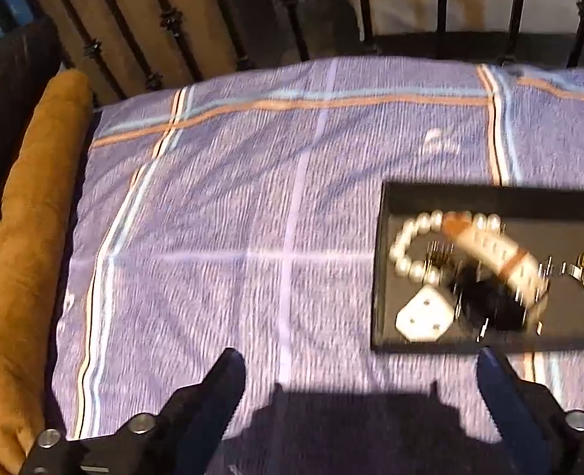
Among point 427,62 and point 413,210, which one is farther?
point 427,62

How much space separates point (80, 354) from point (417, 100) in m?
0.351

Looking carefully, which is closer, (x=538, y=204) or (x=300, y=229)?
(x=538, y=204)

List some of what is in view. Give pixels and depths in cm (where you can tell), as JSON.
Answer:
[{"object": "pearl bracelet", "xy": [410, 244]}, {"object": "pale strap", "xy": [499, 255], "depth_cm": 14.8}, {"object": "black tray", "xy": [532, 342], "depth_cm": 14.3}, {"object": "white die", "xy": [423, 320], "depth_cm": 19.6}, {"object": "purple plaid bedspread", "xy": [256, 219], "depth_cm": 26.1}]

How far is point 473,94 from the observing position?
278 millimetres

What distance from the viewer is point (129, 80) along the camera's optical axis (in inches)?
27.80

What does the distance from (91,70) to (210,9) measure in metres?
0.362

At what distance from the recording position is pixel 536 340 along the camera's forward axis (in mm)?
141

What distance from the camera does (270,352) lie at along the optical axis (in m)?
0.210

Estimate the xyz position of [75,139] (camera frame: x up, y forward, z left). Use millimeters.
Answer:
(111, 355, 254)

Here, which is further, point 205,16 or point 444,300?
point 205,16

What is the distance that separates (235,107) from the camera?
13.09 inches

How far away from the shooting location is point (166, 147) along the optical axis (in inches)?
13.23

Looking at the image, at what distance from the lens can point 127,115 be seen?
0.394m

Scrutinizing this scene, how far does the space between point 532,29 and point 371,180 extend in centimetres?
93.4

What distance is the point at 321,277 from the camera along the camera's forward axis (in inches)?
8.97

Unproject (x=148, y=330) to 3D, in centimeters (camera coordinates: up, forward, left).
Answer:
(-6.4, 23.8, 10.4)

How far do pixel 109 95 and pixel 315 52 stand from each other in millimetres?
786
